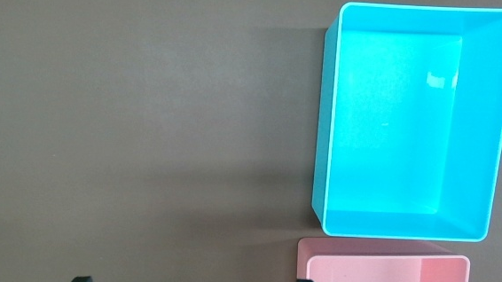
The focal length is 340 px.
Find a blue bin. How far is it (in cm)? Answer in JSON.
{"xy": [410, 116], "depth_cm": 56.7}
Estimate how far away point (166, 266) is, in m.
0.607
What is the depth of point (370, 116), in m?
0.568
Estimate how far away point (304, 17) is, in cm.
54.7
